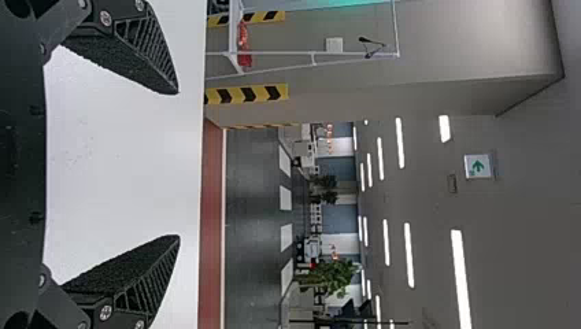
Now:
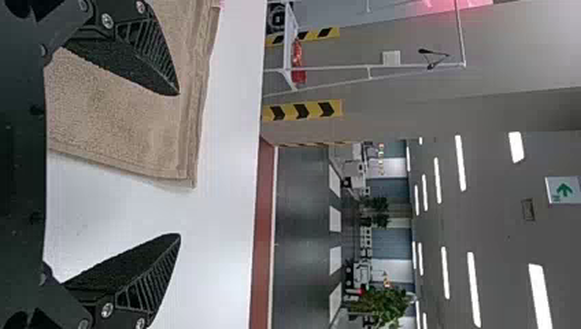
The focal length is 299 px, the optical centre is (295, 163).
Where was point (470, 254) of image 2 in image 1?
[407, 224]
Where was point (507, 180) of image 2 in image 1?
[437, 158]
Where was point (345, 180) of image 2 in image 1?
[295, 159]
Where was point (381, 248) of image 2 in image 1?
[330, 224]
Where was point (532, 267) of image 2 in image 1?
[453, 232]
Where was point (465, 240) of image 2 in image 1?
[402, 212]
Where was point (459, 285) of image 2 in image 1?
[398, 253]
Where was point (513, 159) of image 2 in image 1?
[441, 139]
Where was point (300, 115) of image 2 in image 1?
[247, 99]
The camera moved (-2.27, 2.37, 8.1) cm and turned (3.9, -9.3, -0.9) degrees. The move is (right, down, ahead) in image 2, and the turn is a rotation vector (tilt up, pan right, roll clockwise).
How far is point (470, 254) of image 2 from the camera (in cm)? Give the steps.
Match in image 1: (407, 224)
Lens distortion: small
Without the rotation = (407, 224) rotated by (-3.9, 9.3, 0.9) degrees = (468, 254)
Disparity in x = 468 - 470 = -2 px, too small to triangulate
Depth ~ 546.2 cm
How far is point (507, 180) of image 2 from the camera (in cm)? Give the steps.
Match in image 1: (437, 158)
Lens distortion: small
Without the rotation = (437, 158) rotated by (-3.9, 9.3, 0.9) degrees = (502, 182)
Disparity in x = 502 - 507 = -5 px, too small to triangulate
Depth ~ 389.0 cm
